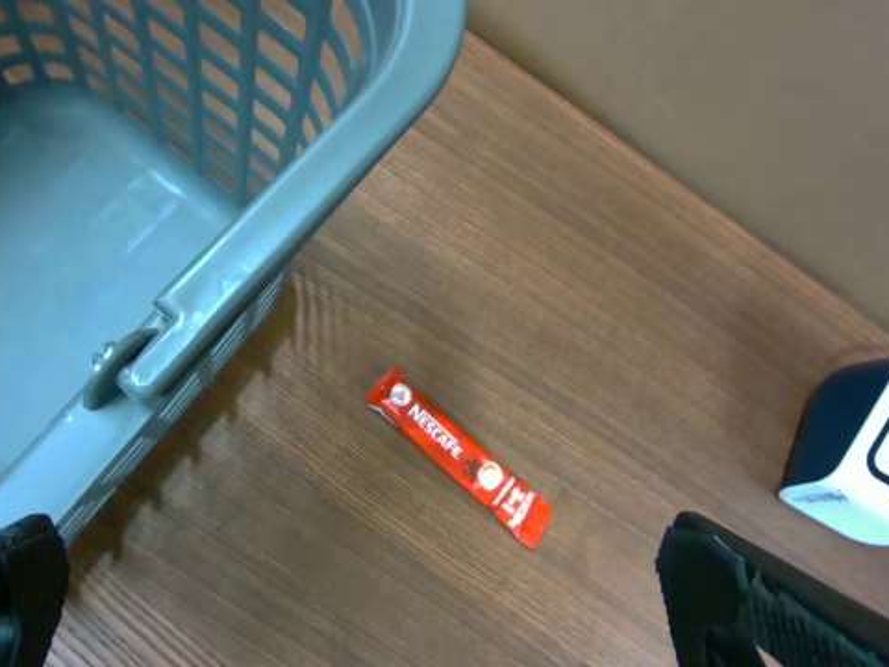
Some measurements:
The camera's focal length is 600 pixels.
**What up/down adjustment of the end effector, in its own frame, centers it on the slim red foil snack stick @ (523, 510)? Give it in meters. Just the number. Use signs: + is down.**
+0.223

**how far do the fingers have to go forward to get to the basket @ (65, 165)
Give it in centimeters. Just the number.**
35.4

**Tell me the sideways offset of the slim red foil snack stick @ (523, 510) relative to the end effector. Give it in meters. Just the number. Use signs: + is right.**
+0.110

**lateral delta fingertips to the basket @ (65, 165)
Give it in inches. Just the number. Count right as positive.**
-8.2

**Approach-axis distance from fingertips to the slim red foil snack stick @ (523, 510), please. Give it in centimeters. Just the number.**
25.3

